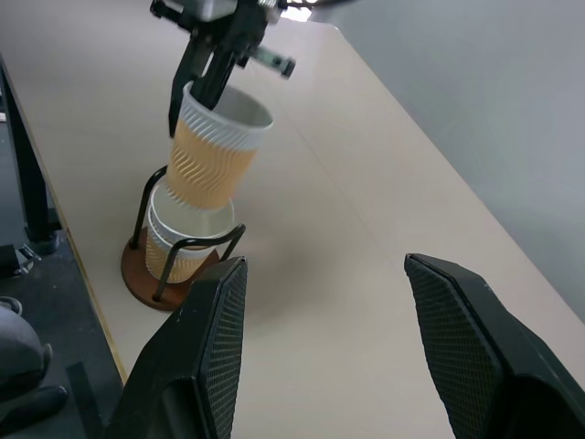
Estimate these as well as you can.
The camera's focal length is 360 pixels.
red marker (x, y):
not visible
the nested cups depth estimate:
13.1 inches
